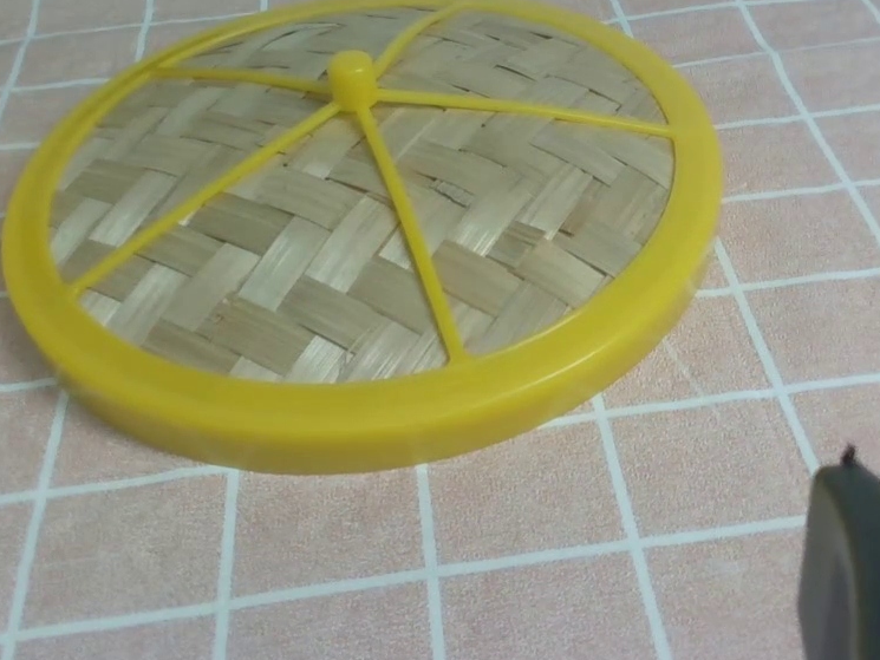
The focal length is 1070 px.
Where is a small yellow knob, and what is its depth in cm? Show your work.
Position in the image: (353, 74)
Endpoints: (348, 51), (359, 110)
Size in pixels = √((359 − 348)² + (110 − 51)²) = 60 px
True size ≈ 1.9 cm
Distance = focal length × true size / size in pixels = 1070 × 1.9 / 60 = 33.9 cm
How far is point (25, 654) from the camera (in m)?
0.244
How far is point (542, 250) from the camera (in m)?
0.294
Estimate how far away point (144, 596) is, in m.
0.252
